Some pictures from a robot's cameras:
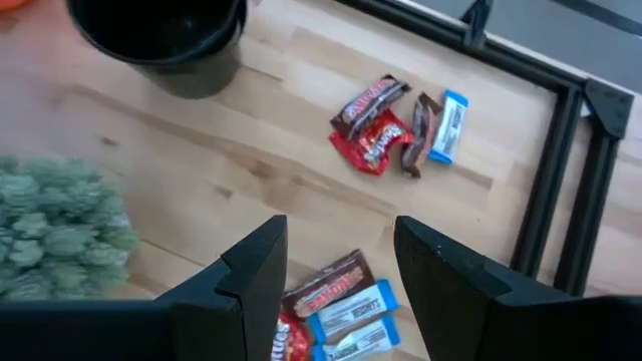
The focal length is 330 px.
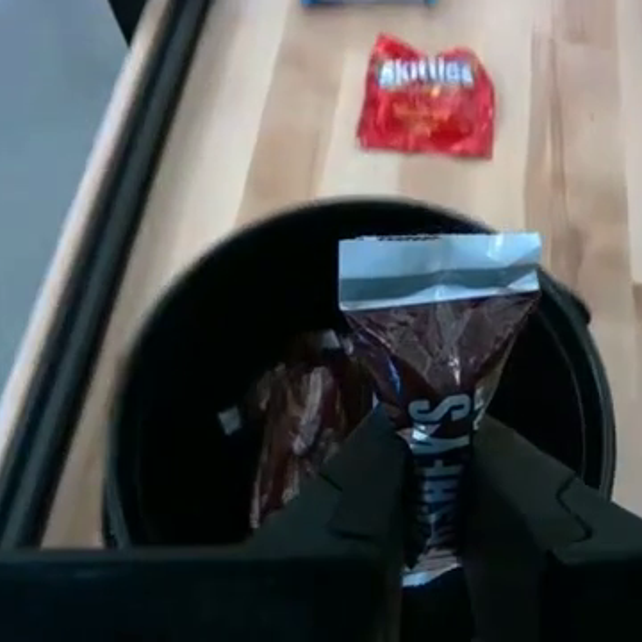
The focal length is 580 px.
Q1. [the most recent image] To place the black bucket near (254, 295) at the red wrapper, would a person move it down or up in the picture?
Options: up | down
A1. up

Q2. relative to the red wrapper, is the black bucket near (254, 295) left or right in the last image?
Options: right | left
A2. left

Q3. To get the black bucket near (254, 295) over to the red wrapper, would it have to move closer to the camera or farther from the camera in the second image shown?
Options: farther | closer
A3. farther

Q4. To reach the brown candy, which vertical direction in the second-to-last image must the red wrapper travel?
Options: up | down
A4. down

